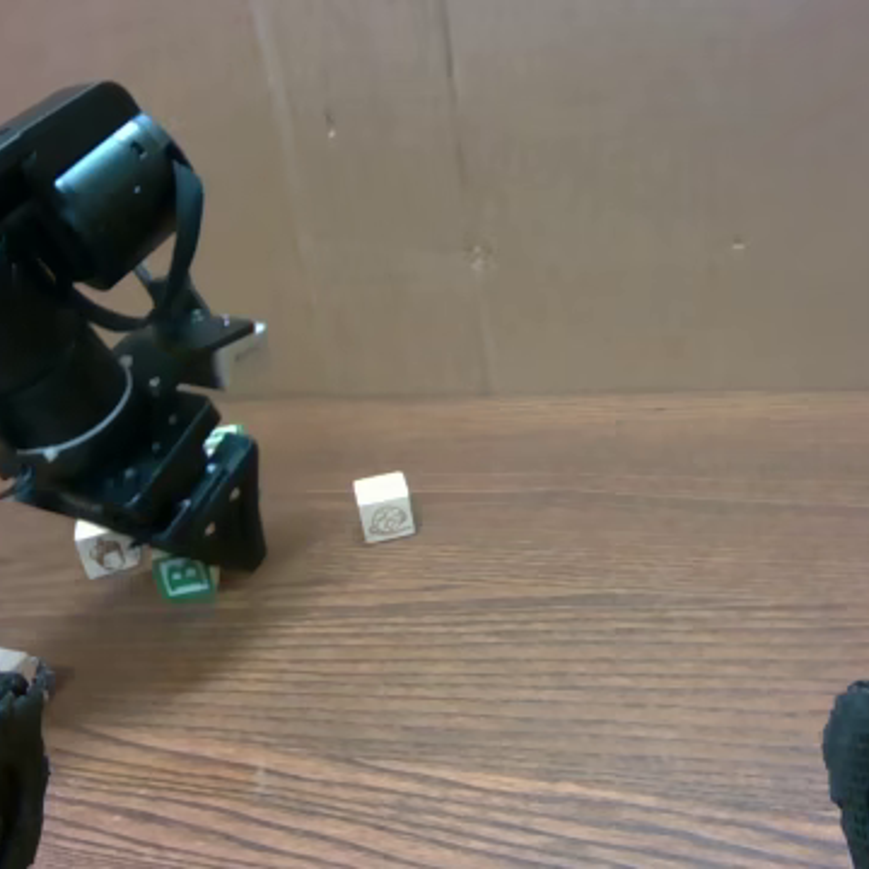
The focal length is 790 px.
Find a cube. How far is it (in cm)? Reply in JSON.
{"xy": [382, 498], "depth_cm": 46.2}
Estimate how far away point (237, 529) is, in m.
0.401
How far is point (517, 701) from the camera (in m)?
0.343
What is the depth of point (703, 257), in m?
0.564
